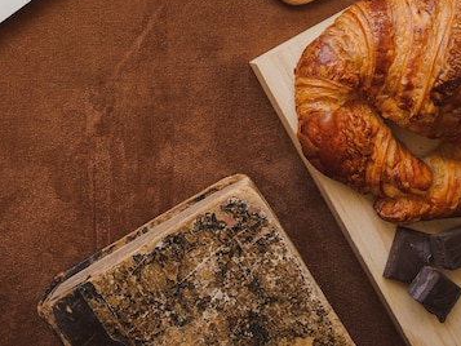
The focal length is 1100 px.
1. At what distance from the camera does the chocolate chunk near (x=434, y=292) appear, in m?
0.681 meters.
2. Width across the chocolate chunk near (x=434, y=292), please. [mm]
23 millimeters.
